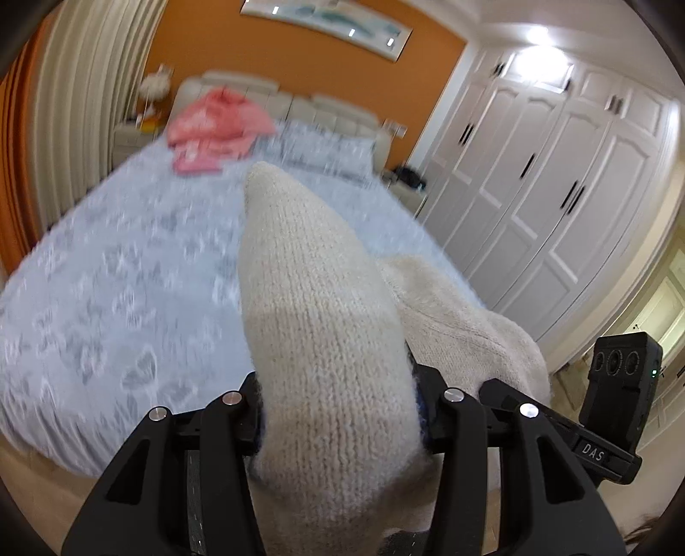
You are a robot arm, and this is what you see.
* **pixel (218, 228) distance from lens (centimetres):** 81
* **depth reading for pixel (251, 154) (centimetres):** 147
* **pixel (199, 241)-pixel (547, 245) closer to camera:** pixel (199, 241)
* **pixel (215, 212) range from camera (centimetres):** 87
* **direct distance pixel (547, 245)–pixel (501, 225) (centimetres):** 41
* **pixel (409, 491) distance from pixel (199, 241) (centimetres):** 83
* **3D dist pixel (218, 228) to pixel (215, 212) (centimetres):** 10
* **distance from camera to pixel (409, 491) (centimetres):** 6
